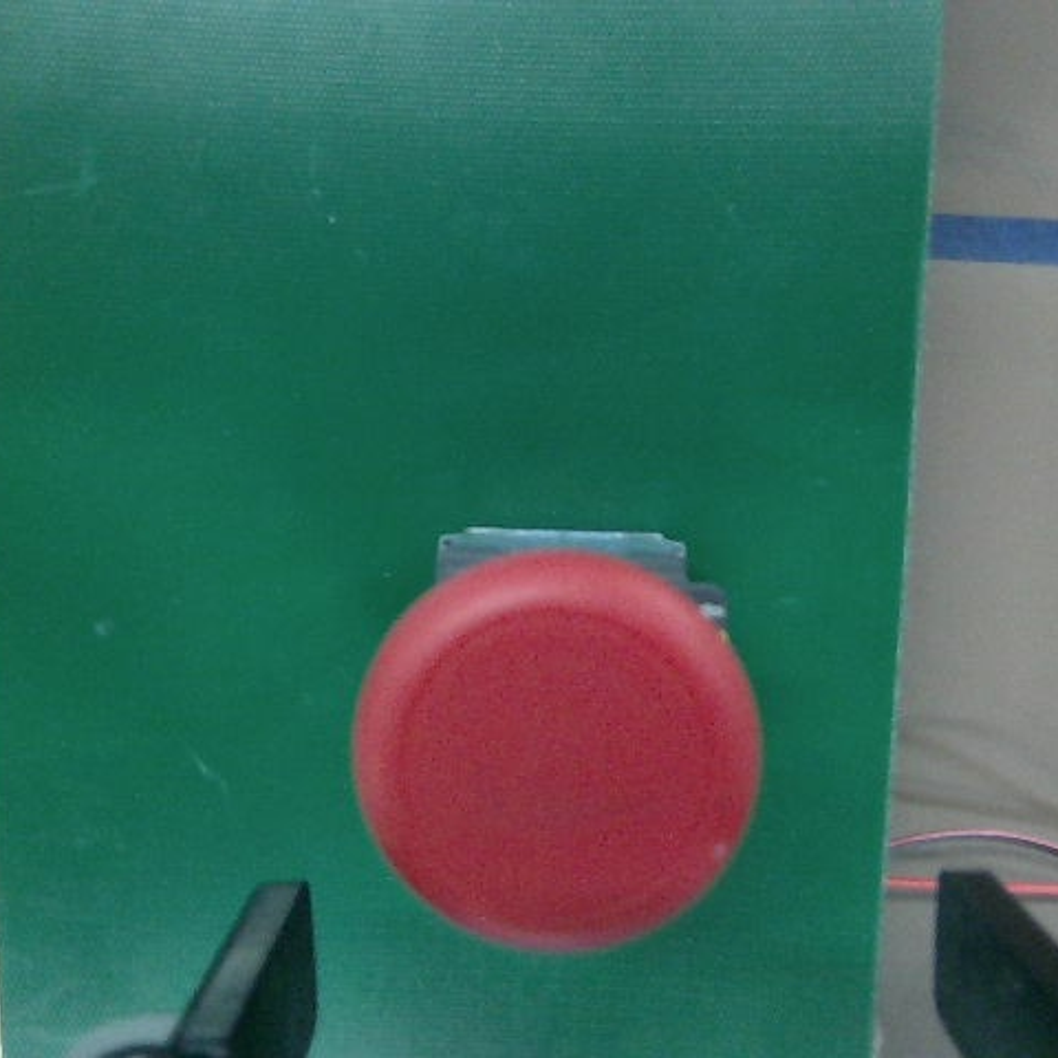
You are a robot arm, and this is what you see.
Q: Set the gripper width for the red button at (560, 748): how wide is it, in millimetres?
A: approximately 54 mm
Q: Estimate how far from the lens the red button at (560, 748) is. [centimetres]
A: approximately 12.9 cm
